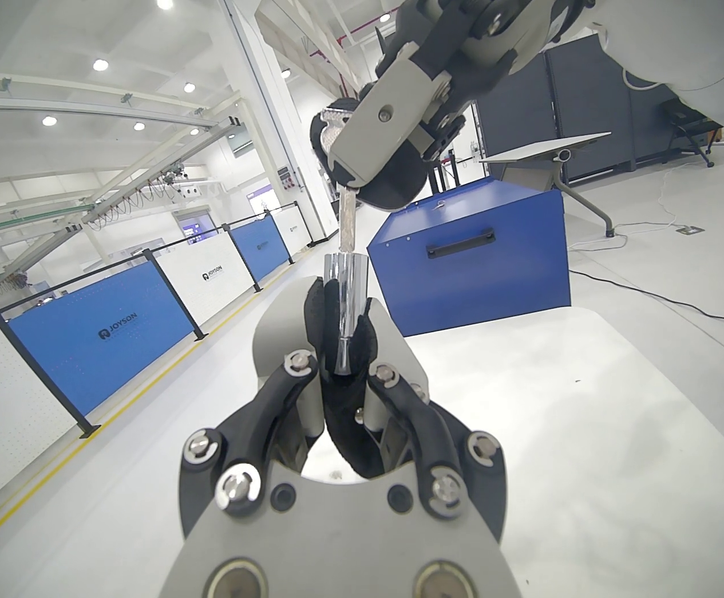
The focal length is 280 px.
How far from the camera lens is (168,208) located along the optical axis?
17.484ft

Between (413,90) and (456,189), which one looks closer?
(413,90)

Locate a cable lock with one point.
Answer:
(346, 302)

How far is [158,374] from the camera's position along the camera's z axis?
2641 millimetres

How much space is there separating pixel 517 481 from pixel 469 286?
42.3 centimetres

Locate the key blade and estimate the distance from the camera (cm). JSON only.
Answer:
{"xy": [348, 221], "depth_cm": 13.0}

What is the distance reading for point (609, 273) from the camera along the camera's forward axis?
1.656 meters

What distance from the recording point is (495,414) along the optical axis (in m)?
0.388

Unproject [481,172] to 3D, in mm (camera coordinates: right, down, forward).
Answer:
(1948, -2055, 4550)

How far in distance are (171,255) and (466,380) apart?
12.073ft

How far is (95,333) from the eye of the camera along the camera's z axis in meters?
2.199

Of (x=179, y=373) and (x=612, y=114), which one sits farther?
(x=612, y=114)

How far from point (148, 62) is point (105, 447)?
5.381 meters

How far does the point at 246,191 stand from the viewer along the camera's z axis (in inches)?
232.71

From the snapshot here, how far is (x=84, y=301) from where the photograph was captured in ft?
7.152

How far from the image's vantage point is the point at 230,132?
5191mm

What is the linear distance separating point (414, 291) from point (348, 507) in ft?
2.101

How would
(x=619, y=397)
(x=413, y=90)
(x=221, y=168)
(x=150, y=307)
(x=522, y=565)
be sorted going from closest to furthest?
(x=413, y=90) < (x=522, y=565) < (x=619, y=397) < (x=150, y=307) < (x=221, y=168)

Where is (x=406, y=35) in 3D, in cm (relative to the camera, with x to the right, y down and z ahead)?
(1.7, -10.1, 10.3)
